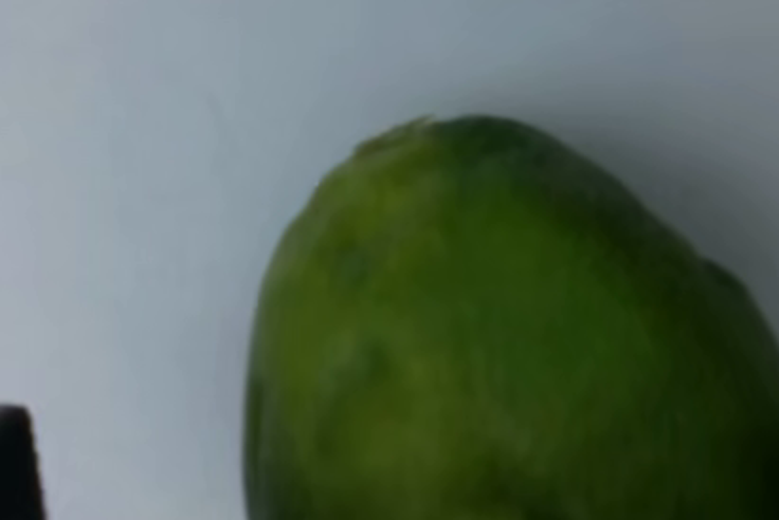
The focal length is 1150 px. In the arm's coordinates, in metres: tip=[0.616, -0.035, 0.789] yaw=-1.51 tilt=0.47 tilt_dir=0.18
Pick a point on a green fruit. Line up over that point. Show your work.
Green fruit: pixel (522, 407)
Spot straight below the gripper: (468, 445)
Offset right in the picture ≈ 0.005 m
Offset up in the picture ≈ 0.006 m
Picture right, in the arm's axes = (cos(yaw), sin(yaw)) = (cos(-1.51), sin(-1.51)) = (0.061, -0.998)
Picture up, in the arm's axes = (-sin(yaw), cos(yaw)) = (0.998, 0.061)
Move = offset right × picture right + offset up × picture up = 0.005 × (0.061, -0.998) + 0.006 × (0.998, 0.061) = (0.006, -0.005) m
Target = tip + move = (0.616, -0.035) + (0.006, -0.005) = (0.622, -0.040) m
Distance to move = √(0.006² + (-0.005)²) = 0.008 m
Lined up already (within 0.02 m)? 0.008 < 0.02, so yes
